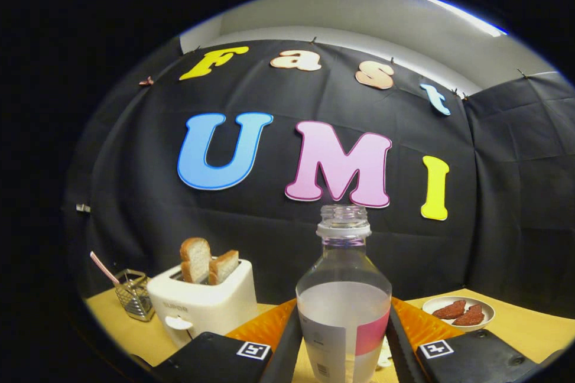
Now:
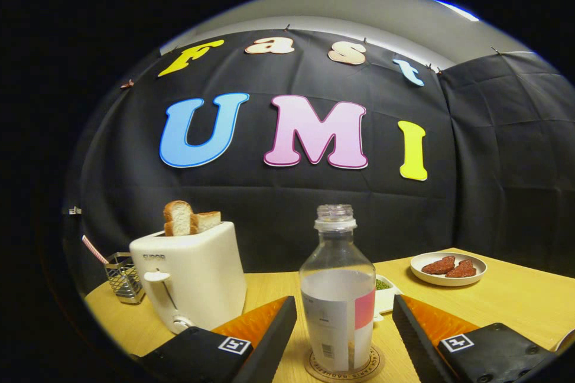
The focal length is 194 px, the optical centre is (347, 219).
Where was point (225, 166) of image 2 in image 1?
[245, 193]
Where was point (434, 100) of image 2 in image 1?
[459, 131]
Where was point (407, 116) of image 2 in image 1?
[432, 150]
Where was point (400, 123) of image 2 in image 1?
[425, 159]
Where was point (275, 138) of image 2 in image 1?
[298, 169]
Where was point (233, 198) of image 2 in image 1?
[251, 227]
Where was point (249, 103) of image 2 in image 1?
[273, 127]
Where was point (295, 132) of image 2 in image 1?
[318, 164]
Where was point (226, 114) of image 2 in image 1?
[248, 136]
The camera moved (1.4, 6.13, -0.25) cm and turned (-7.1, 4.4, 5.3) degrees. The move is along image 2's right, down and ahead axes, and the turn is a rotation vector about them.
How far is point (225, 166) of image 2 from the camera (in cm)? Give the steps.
Same point in image 1: (245, 193)
Lens distortion: too large to triangulate
Estimated depth ≈ 44.0 cm
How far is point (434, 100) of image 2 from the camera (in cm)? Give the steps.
Same point in image 1: (459, 131)
Lens distortion: too large to triangulate
Estimated depth ≈ 82.6 cm
